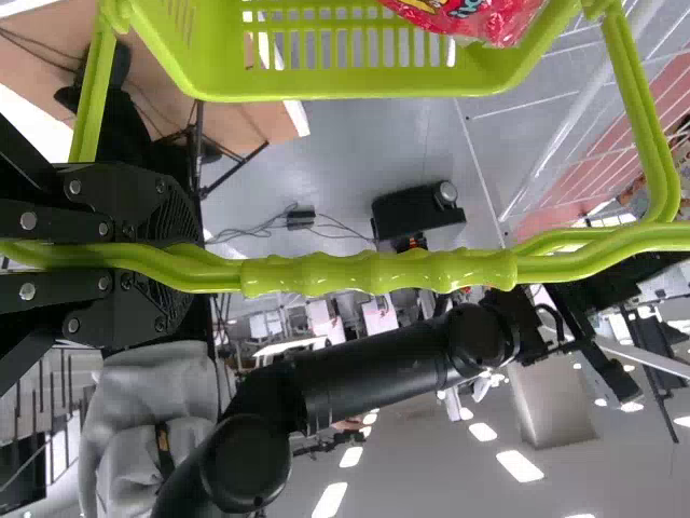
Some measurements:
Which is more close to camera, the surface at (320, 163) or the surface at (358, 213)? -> surface at (320, 163)
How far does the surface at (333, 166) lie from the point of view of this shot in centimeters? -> 229
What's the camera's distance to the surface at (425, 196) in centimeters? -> 276
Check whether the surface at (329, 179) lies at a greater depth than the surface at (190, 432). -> yes
